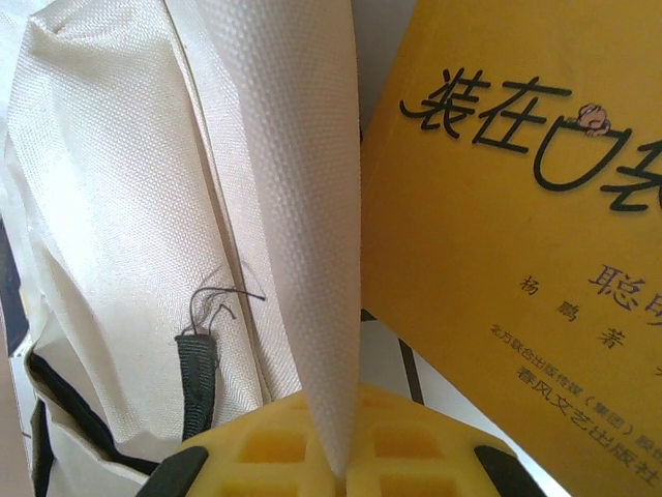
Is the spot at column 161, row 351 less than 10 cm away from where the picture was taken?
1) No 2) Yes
1

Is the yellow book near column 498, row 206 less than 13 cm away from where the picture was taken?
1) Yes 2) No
1

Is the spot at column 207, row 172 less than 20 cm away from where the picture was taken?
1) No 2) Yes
2

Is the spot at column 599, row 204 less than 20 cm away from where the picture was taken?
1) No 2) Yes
2

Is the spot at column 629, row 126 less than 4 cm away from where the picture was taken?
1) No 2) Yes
1

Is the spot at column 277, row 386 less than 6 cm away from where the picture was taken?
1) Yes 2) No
2

